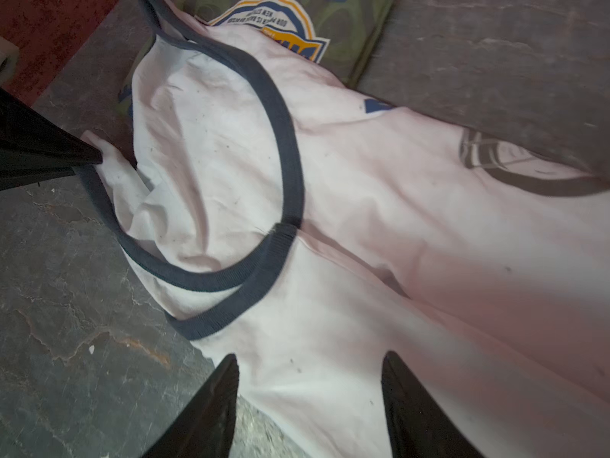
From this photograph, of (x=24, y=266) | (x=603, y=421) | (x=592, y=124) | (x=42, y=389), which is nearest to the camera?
(x=603, y=421)

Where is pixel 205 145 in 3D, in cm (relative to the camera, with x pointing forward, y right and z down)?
(22.0, -8.5, -6.7)

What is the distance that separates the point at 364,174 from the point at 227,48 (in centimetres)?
16.4

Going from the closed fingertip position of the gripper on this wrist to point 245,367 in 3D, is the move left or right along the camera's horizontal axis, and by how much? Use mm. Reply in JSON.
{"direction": "left", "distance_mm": 41}

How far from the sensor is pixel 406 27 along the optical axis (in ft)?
0.782

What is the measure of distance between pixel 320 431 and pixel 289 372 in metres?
0.037

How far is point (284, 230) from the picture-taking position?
183 millimetres

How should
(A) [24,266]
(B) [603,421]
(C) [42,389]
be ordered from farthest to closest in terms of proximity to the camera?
(A) [24,266]
(C) [42,389]
(B) [603,421]

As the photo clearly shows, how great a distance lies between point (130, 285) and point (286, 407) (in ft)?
0.563

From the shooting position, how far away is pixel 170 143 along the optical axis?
225 millimetres

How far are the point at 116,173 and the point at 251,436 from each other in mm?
233

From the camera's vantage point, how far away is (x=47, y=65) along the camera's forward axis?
40.0 cm

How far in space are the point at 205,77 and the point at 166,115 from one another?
4.8 cm

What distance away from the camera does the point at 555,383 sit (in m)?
0.133

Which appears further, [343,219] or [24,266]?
[24,266]

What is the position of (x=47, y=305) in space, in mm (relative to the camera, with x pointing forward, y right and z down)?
(254, -252, 70)

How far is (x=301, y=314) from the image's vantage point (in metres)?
0.175

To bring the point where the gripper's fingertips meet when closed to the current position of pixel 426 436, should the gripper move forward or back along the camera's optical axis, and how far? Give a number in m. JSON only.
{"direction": "back", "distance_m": 0.033}

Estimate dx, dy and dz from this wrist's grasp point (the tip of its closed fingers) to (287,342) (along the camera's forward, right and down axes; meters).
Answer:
(0.081, -0.012, 0.023)

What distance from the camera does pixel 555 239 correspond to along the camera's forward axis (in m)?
0.149

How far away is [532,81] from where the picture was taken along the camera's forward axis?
0.638 feet

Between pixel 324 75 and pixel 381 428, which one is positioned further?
pixel 324 75

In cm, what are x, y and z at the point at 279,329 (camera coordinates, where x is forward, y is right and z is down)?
(17.9, -1.8, 6.5)

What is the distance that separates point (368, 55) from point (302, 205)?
0.149m

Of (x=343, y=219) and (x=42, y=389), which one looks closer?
(x=343, y=219)

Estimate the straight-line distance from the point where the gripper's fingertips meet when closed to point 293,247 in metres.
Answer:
0.094

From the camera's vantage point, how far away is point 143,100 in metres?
0.228
